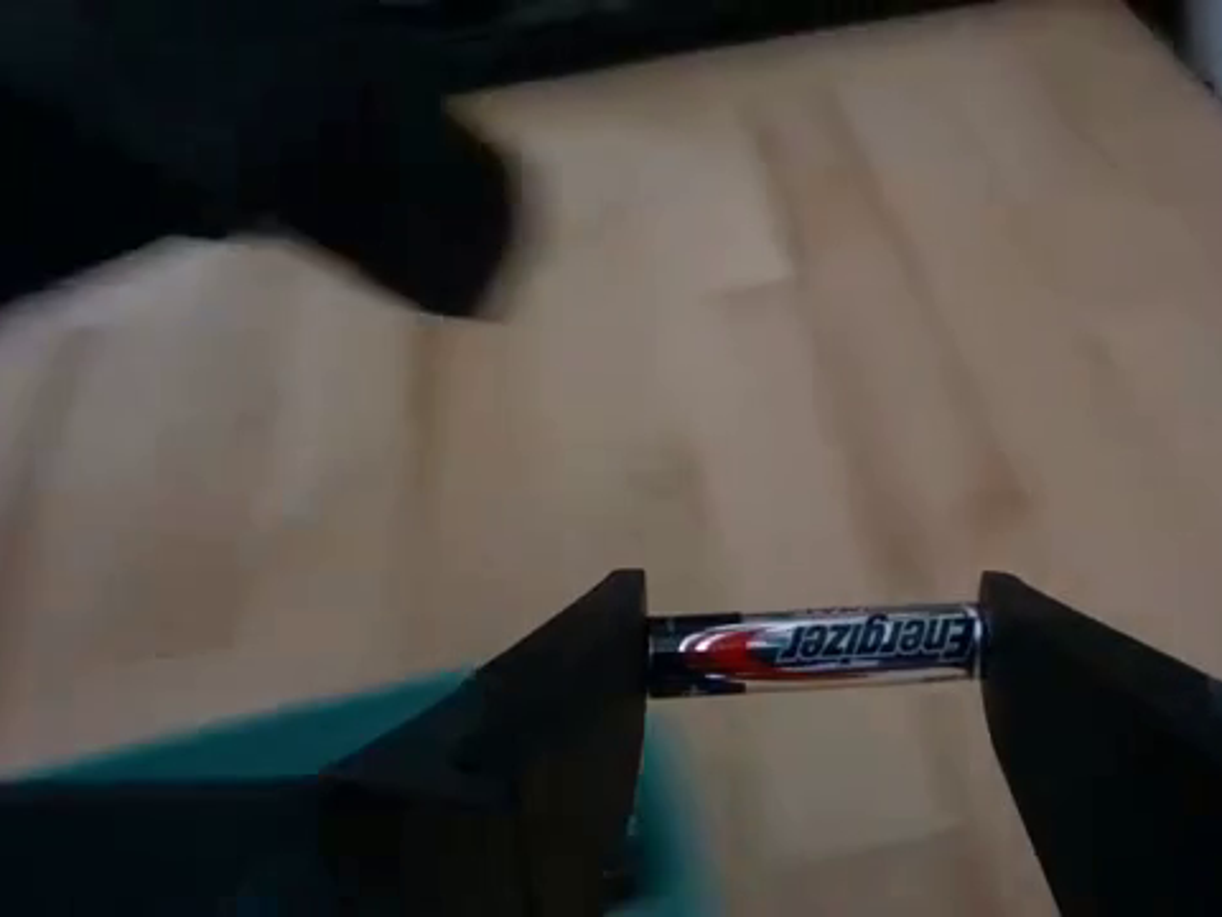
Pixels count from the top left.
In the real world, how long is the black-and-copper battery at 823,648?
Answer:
~3.6 cm
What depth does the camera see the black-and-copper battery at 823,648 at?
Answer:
~8.6 cm
